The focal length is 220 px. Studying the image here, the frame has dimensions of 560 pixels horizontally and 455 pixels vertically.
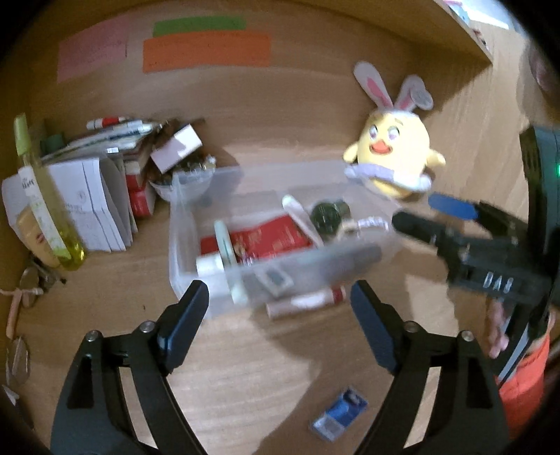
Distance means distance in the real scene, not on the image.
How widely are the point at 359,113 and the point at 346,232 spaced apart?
0.302 metres

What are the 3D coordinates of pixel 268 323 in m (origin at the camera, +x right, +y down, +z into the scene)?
(-0.010, 0.094, 0.193)

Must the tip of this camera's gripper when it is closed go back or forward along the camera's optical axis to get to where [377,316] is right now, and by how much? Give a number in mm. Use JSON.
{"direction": "back", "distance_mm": 55}

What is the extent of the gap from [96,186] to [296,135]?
0.348 meters

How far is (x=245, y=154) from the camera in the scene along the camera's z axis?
380mm

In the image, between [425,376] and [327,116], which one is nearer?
[425,376]

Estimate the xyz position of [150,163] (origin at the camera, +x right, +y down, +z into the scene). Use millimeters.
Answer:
(-191, -92, 267)

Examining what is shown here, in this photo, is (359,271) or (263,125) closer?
(359,271)

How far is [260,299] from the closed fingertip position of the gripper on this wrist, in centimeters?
7.7

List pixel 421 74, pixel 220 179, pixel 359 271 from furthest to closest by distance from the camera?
pixel 421 74
pixel 220 179
pixel 359 271

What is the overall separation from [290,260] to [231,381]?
118 millimetres

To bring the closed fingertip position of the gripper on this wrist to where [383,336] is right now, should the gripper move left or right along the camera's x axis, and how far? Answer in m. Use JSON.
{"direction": "right", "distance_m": 0.040}

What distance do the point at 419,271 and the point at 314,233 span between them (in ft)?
0.550

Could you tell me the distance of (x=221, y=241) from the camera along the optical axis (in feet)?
0.779

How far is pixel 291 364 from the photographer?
0.162 m

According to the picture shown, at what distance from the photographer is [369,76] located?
0.317 m

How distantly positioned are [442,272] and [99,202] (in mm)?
469

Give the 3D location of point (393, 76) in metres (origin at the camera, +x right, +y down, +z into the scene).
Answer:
(0.255, -0.335, 0.345)

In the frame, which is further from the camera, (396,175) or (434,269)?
(396,175)

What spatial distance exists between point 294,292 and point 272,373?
0.280ft

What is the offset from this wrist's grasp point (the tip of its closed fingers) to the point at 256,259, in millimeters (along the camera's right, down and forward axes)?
(-25, 2, 104)

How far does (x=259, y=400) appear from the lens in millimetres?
133

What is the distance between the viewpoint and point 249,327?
0.187 m

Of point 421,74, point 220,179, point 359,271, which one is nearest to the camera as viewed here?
point 359,271

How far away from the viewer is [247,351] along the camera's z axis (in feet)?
0.552

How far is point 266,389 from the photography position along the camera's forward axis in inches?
5.58

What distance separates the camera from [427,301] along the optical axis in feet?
0.714
